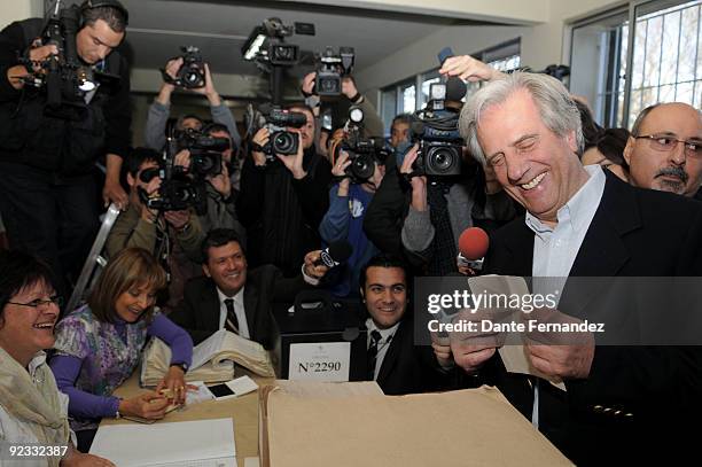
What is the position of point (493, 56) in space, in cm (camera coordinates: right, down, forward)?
(127, -158, 516)

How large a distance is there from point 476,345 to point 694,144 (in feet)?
3.55

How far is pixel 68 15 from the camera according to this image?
2.25 meters

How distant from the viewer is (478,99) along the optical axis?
1151 millimetres

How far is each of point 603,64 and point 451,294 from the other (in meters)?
3.62

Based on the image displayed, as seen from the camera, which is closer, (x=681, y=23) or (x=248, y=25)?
(x=681, y=23)

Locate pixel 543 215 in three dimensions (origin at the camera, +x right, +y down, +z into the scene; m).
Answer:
(0.39, -0.04, 1.16)

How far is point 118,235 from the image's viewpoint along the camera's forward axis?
2854 millimetres

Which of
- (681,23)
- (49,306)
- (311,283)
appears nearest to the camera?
(49,306)

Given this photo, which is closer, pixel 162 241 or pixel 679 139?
pixel 679 139

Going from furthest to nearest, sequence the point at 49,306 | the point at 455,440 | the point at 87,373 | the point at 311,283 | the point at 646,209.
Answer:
the point at 311,283 > the point at 87,373 > the point at 49,306 > the point at 646,209 > the point at 455,440

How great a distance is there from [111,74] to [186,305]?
111cm

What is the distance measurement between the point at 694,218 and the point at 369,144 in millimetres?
1595

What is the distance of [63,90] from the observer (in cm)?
227

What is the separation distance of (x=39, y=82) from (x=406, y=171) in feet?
4.85

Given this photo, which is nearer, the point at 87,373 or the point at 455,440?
the point at 455,440

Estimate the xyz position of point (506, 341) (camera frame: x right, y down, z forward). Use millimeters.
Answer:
(268, 186, 996)

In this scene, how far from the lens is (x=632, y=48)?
12.1ft

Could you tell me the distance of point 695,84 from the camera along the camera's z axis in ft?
11.0

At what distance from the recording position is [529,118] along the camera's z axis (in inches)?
42.8

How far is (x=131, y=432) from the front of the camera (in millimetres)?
1502

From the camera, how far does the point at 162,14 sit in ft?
18.8

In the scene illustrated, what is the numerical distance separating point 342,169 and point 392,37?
453 centimetres
